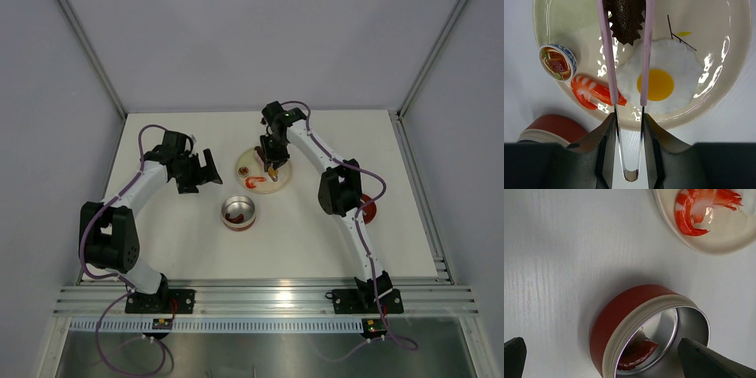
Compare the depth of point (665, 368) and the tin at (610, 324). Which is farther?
Point (665, 368).

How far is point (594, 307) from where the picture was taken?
25.0cm.

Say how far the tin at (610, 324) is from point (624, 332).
2.1cm.

